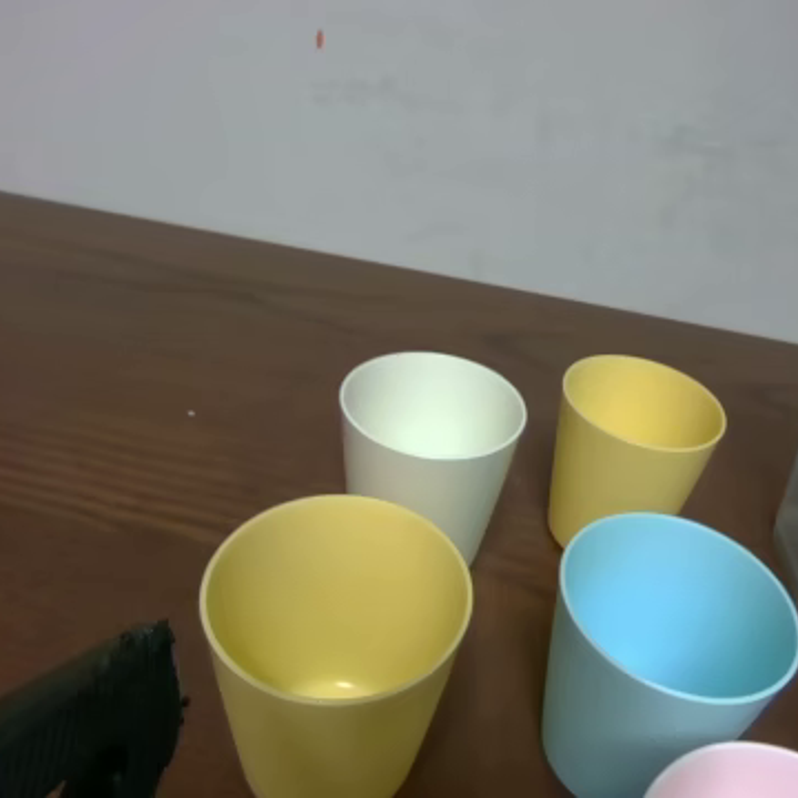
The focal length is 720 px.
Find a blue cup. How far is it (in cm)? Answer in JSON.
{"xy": [677, 632], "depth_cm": 27.1}
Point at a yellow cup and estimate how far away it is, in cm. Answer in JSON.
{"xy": [643, 417], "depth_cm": 35.8}
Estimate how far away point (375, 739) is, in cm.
19.4
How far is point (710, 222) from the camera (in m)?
0.551
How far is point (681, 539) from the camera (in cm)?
26.0
